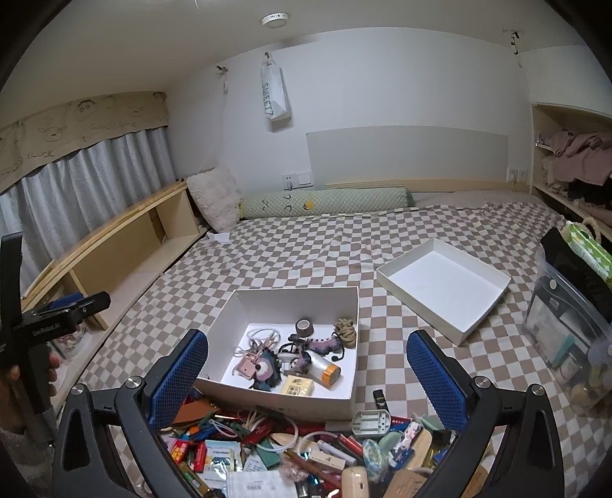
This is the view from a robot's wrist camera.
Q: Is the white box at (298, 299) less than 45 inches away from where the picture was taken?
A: yes
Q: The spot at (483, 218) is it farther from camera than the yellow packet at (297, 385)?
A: yes
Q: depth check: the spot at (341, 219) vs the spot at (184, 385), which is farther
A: spot at (341, 219)
